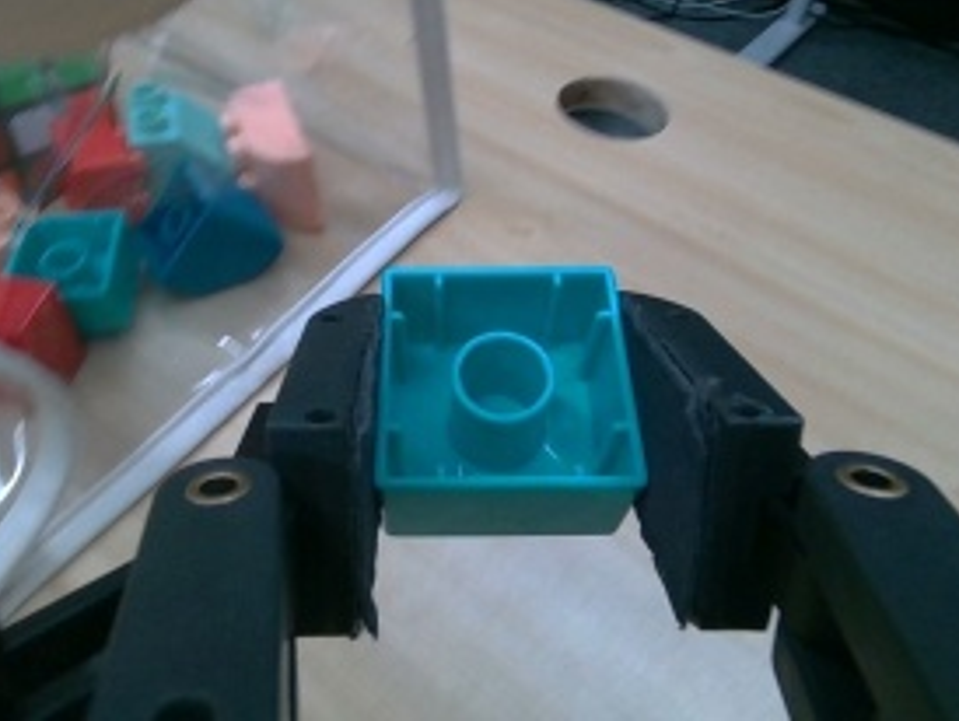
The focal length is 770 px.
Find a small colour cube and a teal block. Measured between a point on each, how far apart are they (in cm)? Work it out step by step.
Small colour cube: at (75, 250), depth ≈ 22.5 cm
Teal block: at (505, 421), depth ≈ 8.5 cm
Difference in the image plane ≈ 11.8 cm
Depth difference = 22.5 - 8.5 = 14.0 cm
Distance = sqrt(difference in the image plane^2 + depth difference^2) = sqrt(11.8^2 + 14.0^2) = 18.3 cm
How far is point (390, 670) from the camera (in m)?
0.175
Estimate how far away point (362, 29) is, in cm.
37.0
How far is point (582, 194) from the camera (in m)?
0.297
